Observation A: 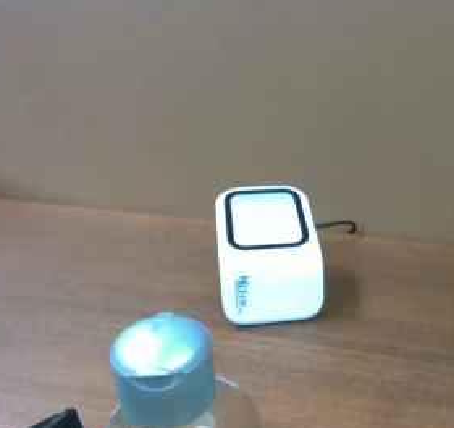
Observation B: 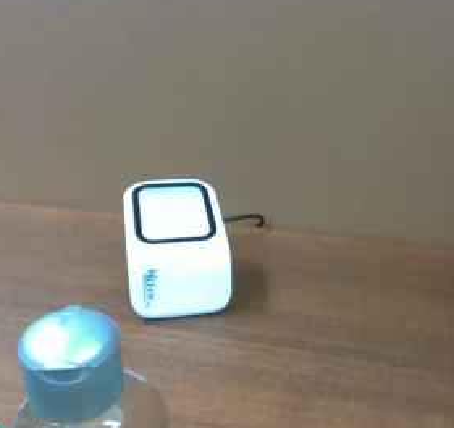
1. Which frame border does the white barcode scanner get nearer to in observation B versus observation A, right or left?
left
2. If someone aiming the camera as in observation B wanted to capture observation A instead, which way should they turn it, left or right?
left
